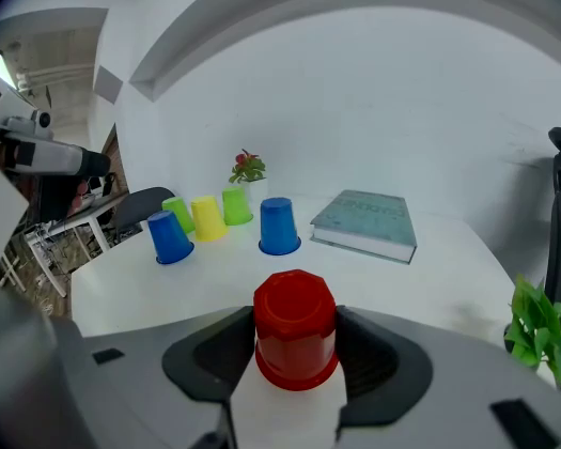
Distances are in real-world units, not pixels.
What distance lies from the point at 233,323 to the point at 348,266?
18.1cm

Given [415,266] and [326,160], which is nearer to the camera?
[415,266]

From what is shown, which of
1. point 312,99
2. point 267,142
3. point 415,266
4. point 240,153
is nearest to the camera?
point 415,266

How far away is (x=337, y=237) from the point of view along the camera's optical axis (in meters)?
0.252

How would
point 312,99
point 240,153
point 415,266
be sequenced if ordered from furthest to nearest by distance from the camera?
1. point 240,153
2. point 312,99
3. point 415,266

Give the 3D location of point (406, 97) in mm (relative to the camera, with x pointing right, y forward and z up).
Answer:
(295, 266, 310)

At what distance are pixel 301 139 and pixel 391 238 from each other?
382mm

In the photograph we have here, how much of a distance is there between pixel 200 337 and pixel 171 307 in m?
0.158

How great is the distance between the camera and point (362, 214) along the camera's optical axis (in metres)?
0.285

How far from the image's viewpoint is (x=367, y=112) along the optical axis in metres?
0.332

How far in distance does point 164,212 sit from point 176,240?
56 millimetres

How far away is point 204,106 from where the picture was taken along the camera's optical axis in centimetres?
57.7

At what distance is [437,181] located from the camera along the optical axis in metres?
0.303

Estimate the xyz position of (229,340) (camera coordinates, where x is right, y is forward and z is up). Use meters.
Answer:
(-0.029, 0.076, -0.063)

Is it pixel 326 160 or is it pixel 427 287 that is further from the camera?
pixel 326 160

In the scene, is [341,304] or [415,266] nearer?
[341,304]

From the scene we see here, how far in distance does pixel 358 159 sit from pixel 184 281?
1.550 feet

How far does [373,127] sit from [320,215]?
285 mm

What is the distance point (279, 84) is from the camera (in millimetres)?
407

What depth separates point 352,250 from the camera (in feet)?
0.798

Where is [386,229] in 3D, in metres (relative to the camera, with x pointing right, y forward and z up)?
(0.169, 0.229, -0.007)

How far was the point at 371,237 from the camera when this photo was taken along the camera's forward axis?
0.218m

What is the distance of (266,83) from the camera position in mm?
423
